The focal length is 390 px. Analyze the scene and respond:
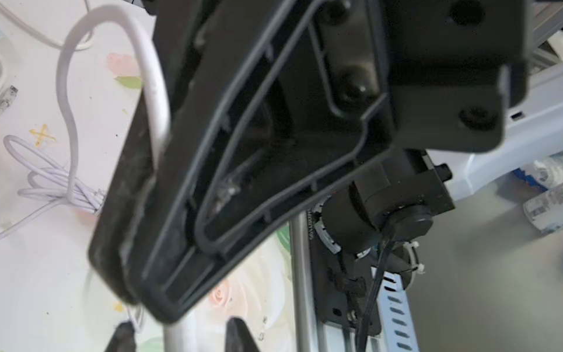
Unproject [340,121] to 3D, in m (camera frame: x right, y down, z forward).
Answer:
(0.015, -0.014, 0.111)

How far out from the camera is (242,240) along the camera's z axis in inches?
3.68

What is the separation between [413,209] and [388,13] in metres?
0.30

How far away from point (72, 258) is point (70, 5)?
1.061ft

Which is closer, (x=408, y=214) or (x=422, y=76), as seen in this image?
(x=422, y=76)

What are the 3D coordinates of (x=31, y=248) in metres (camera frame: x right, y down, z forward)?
(-0.211, 0.059, 0.303)

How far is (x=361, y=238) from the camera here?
0.45 m

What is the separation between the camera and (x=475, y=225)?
2.141 ft

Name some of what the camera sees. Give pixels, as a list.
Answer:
- white cable (102, 16)

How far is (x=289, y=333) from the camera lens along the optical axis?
15.92 inches

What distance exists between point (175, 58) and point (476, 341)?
0.54m

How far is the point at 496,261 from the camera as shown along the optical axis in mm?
632

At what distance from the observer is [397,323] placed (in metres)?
0.48

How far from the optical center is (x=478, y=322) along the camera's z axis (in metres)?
0.55

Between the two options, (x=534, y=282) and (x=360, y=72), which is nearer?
(x=360, y=72)

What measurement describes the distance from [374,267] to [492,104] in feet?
1.33

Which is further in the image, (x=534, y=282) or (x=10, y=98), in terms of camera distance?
(x=534, y=282)

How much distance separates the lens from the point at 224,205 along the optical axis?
0.294 ft
